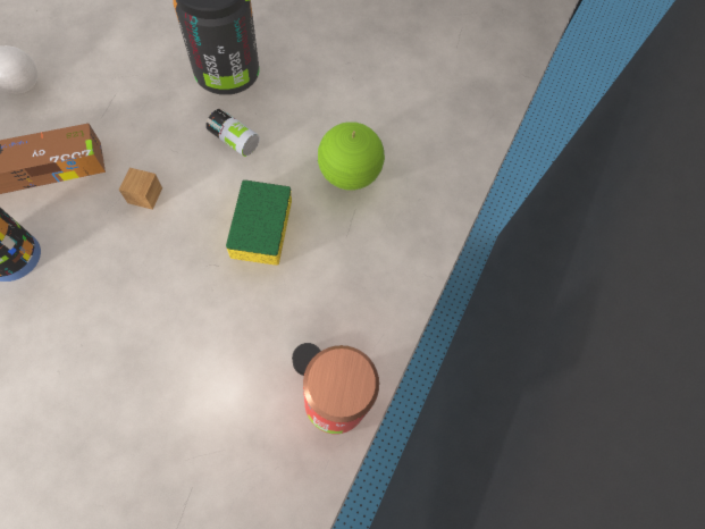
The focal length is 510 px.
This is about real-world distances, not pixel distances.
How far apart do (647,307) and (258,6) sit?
66.6 cm

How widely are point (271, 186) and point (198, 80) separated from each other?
0.205 m

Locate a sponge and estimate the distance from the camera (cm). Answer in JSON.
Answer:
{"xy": [259, 223], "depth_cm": 58.9}

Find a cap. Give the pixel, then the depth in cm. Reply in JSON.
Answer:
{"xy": [303, 357], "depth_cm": 54.8}

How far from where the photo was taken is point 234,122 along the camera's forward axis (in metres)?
0.644

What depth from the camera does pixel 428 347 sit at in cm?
151.2

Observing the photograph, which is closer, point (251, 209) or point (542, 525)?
point (542, 525)

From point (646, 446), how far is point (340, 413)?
22.3 cm

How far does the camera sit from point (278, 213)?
0.596 meters

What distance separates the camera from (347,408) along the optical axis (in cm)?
43.0

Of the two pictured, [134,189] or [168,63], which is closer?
[134,189]

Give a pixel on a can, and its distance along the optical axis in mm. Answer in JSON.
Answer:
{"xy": [340, 388], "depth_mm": 436}

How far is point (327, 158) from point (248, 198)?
104 millimetres

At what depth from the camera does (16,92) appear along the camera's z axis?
0.657m

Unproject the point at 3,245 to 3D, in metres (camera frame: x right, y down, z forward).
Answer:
(-0.358, -0.019, 0.527)

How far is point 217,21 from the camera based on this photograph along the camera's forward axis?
0.587 m

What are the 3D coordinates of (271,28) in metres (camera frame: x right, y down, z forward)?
(-0.118, -0.345, 0.752)

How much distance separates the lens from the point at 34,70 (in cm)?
65.6

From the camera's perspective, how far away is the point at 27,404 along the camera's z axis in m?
0.527

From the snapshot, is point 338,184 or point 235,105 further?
point 235,105

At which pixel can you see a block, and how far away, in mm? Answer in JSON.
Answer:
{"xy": [141, 189], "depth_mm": 598}
